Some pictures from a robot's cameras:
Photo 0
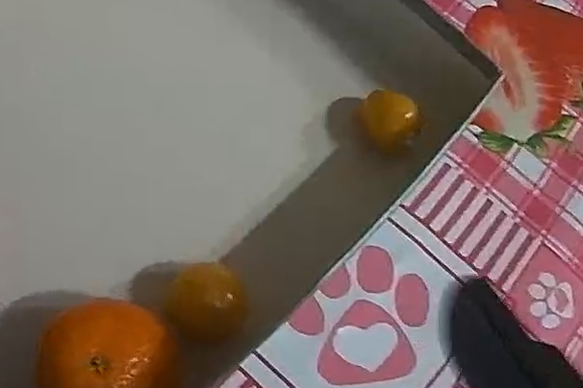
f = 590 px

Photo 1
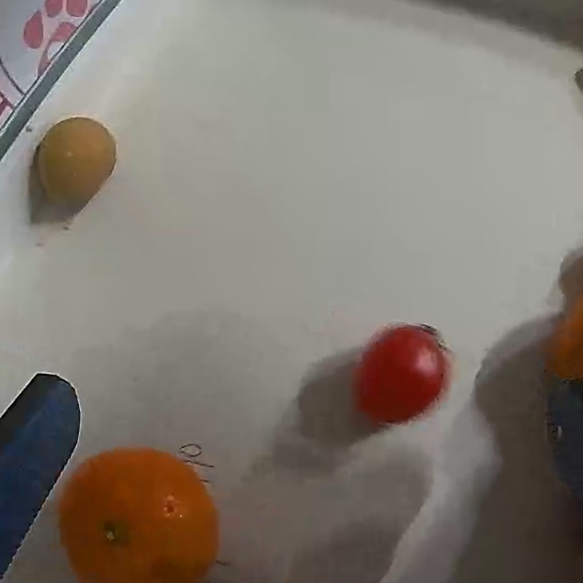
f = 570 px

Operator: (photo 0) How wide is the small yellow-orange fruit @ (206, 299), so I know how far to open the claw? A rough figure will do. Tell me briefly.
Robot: Somewhere near 24 millimetres.
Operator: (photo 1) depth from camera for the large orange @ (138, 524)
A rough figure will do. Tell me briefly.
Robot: About 101 millimetres from the camera.
